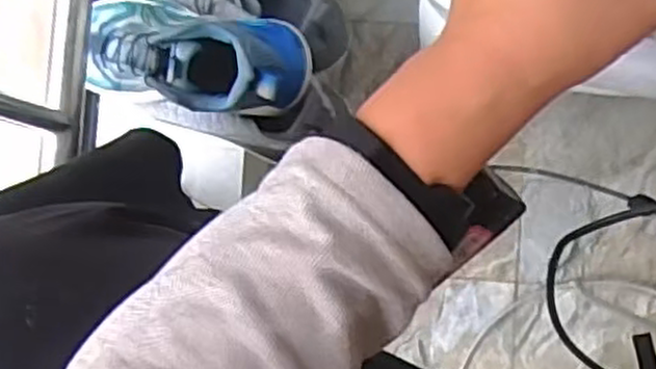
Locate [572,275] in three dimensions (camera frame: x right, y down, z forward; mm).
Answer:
(280, 105, 902)

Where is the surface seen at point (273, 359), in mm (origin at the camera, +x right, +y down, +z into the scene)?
(-18, 58, 263)

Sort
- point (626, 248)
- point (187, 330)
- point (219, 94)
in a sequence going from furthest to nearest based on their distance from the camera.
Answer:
point (626, 248) → point (219, 94) → point (187, 330)

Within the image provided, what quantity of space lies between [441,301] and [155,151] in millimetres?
407

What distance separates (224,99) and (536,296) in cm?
44.7

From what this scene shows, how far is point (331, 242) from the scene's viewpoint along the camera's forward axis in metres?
0.266

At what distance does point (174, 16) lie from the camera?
2.389 feet

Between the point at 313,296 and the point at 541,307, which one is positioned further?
the point at 541,307

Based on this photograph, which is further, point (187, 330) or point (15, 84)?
point (15, 84)

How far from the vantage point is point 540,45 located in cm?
28.0

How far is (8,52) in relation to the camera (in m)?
0.908

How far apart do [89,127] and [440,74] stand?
0.619 m

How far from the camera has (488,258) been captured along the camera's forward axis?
91.3 centimetres

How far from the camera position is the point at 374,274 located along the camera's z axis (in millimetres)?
274

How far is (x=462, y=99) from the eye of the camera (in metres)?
0.278

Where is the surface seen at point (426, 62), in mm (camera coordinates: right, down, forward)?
(37, -45, 293)

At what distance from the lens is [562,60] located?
281 millimetres

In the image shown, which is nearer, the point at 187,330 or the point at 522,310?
the point at 187,330

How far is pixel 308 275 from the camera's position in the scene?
10.47 inches

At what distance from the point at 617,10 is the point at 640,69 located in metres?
0.179

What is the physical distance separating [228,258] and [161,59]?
1.418ft

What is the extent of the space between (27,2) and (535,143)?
0.617 metres

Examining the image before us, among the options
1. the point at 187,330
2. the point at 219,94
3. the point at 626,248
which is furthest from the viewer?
the point at 626,248
